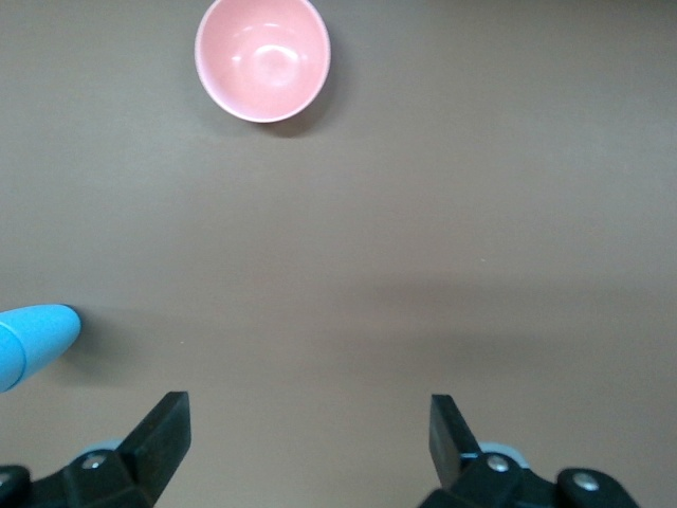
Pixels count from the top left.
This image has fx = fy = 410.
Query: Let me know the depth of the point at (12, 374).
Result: about 0.389 m
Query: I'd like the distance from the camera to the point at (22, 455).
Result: about 0.535 m
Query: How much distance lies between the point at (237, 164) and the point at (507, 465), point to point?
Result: about 0.443 m
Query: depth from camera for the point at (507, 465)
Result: about 0.102 m
